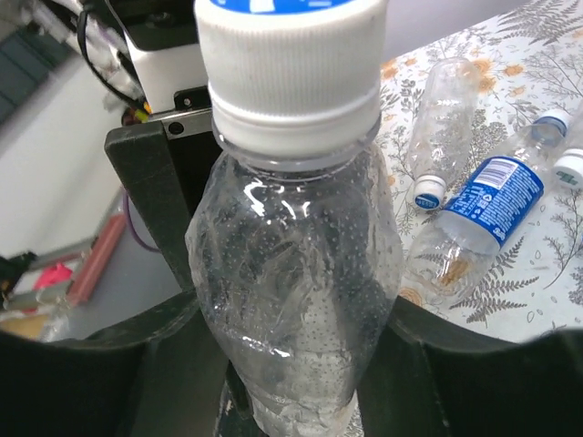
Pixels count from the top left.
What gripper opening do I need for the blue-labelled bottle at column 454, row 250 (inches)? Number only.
2.3
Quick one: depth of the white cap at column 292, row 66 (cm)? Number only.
5.3
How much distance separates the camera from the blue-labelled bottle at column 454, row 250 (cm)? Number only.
34.8
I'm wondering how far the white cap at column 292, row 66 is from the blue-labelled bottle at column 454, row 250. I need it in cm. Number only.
33.8
